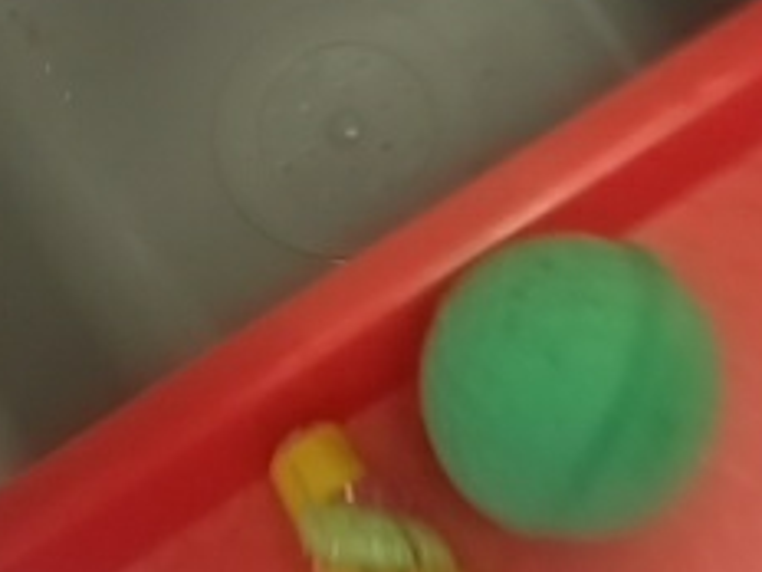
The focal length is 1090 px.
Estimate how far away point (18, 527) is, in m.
0.153
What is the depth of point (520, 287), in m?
0.140
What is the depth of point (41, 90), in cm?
20.6
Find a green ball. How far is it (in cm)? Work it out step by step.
Position in the image: (569, 386)
Opposite edges: (571, 235), (571, 537)
Span in pixels = 537 - 235 = 302 px
Physical span ≈ 3.9 cm
Depth = focal length · physical span / span in pixels = 1090 · 3.9 / 302 = 14.1 cm
